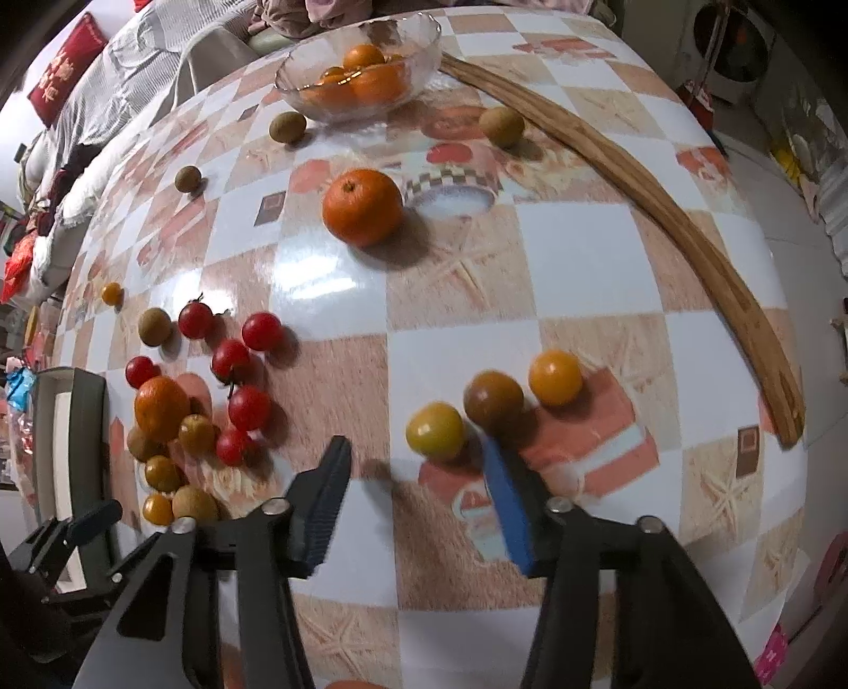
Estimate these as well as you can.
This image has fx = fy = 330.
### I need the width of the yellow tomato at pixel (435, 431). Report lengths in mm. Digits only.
23

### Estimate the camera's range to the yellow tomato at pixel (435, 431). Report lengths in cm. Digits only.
11.3

